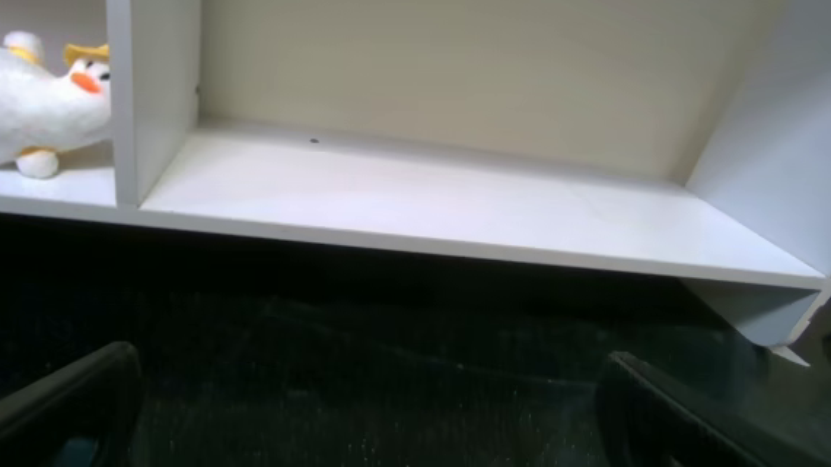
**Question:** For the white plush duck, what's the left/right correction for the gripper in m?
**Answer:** Left: 0.218 meters.

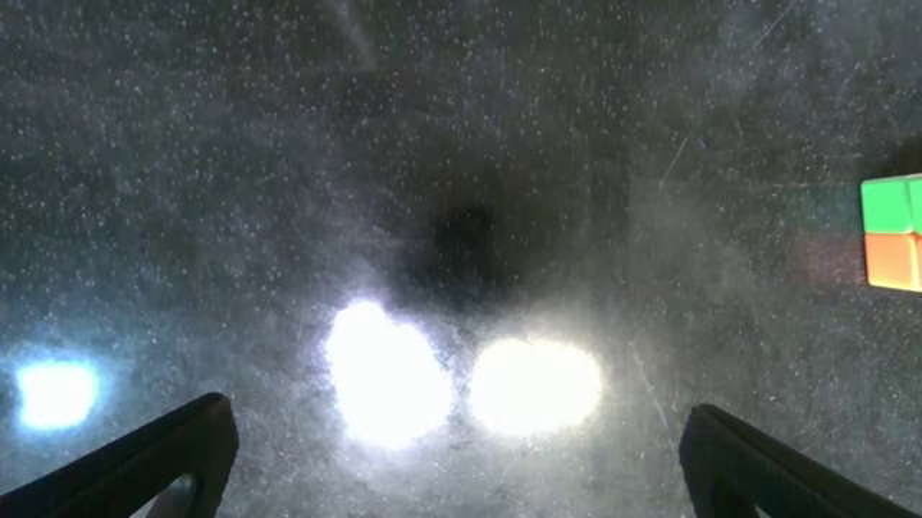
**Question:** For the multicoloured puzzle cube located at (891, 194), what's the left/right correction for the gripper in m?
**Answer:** Right: 0.191 meters.

